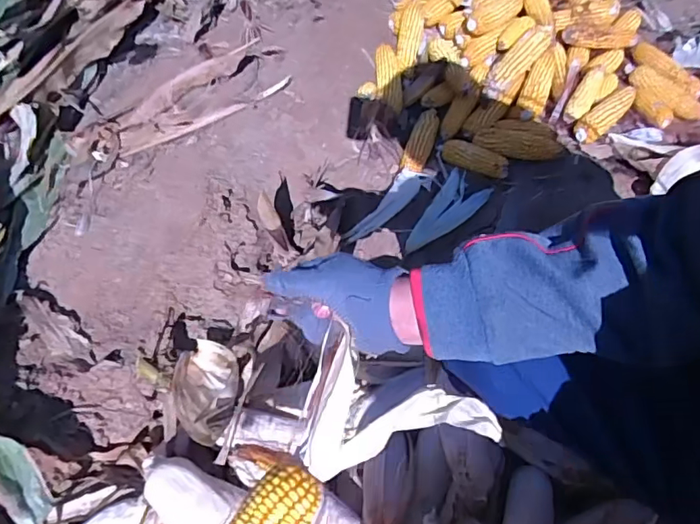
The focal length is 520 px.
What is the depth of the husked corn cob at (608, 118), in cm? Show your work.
Edges: (576, 140), (635, 89)
Physical span ≈ 16.0 cm
Span in pixels = sqrt((635 - 576)^2 + (140 - 89)^2) = 78 px
Distance from the camera = focal length * physical span / span in pixels = 520 * 16.0 / 78 = 106.7 cm
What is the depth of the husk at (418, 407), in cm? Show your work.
Edges: (302, 435), (502, 435)
Physical span ≈ 16.5 cm
Span in pixels = 502 - 302 = 200 px
Distance from the camera = focal length * physical span / span in pixels = 520 * 16.5 / 200 = 42.9 cm
